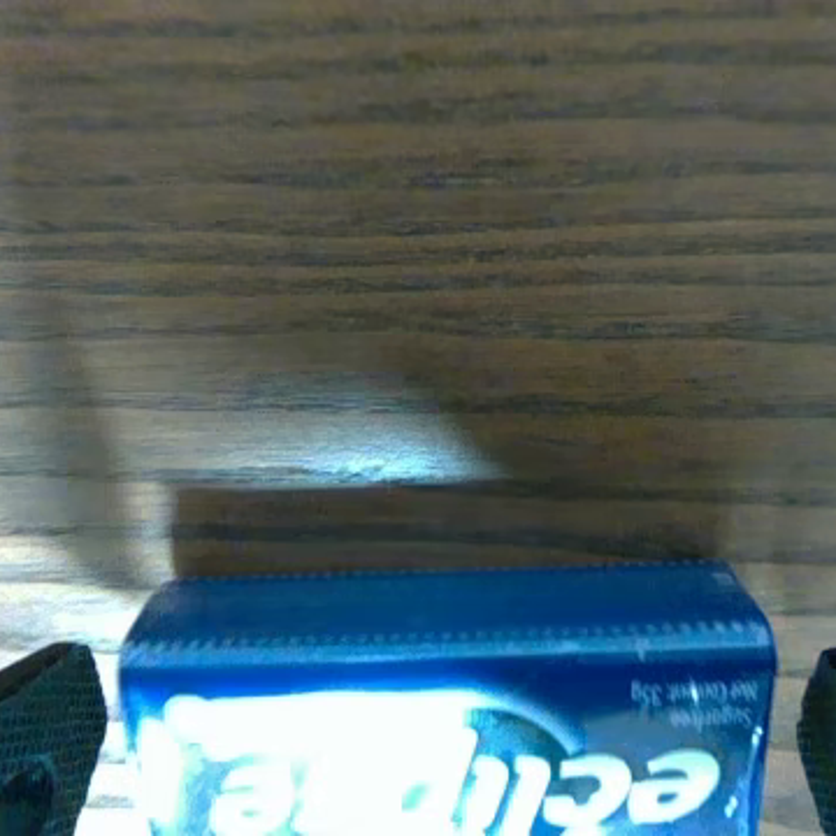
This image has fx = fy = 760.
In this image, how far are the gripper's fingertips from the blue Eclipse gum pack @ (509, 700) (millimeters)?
11 millimeters
